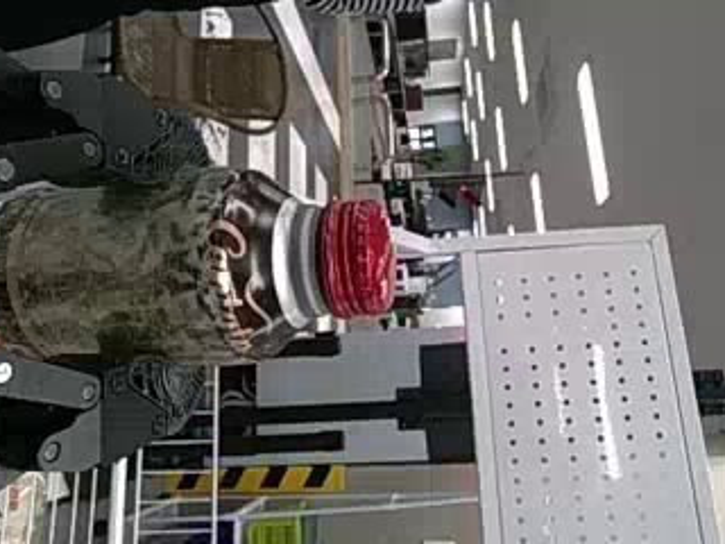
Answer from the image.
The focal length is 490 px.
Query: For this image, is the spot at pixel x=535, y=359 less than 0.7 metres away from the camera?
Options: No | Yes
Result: Yes
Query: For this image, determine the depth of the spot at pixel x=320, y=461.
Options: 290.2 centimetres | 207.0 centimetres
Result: 207.0 centimetres
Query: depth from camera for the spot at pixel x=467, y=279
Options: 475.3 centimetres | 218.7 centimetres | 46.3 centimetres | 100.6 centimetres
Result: 46.3 centimetres
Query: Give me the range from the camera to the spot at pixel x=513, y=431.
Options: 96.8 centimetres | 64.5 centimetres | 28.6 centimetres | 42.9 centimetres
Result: 42.9 centimetres
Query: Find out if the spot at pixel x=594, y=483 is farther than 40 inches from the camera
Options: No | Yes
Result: No
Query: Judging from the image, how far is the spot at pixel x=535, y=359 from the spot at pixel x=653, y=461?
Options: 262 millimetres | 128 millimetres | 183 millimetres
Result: 128 millimetres
